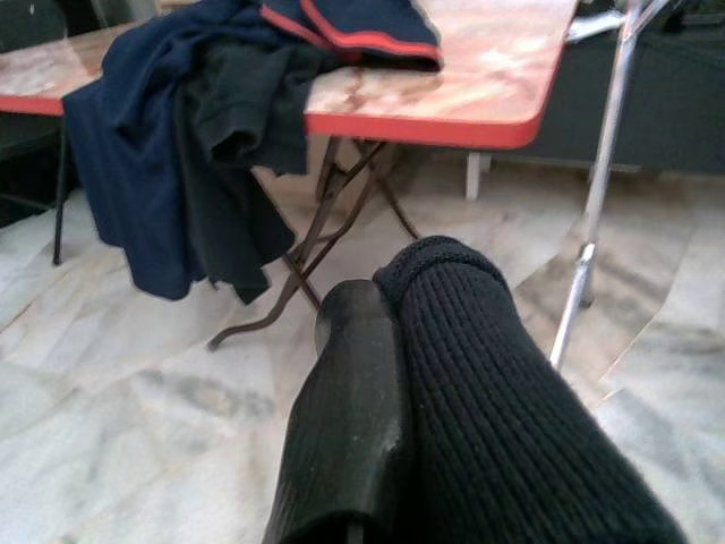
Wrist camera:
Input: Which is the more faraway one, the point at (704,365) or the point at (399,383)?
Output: the point at (704,365)
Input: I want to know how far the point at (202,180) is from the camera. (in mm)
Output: about 424 millimeters
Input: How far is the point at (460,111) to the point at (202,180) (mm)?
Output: about 238 millimeters
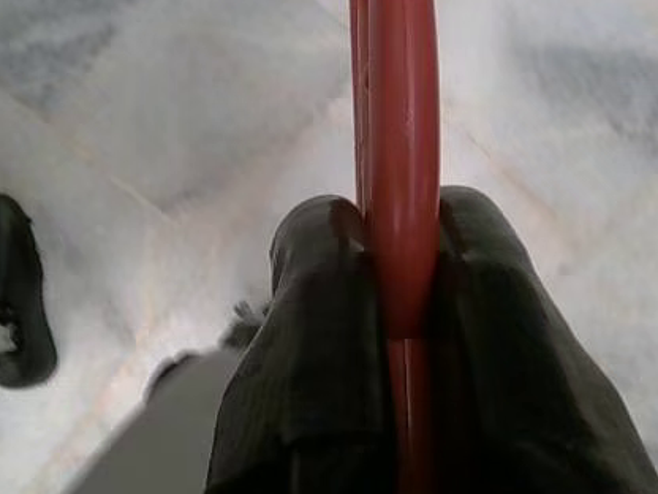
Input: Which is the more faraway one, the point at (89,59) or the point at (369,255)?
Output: the point at (89,59)
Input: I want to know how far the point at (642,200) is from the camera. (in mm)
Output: about 629 millimeters
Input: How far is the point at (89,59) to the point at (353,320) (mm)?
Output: about 608 millimeters
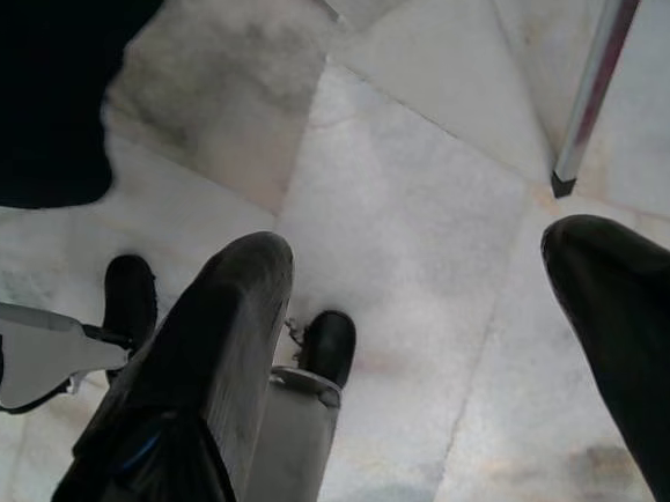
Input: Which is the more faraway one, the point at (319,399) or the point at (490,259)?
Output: the point at (490,259)
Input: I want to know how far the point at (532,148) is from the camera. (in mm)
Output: about 615 millimeters
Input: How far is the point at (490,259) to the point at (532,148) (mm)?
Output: about 158 millimeters
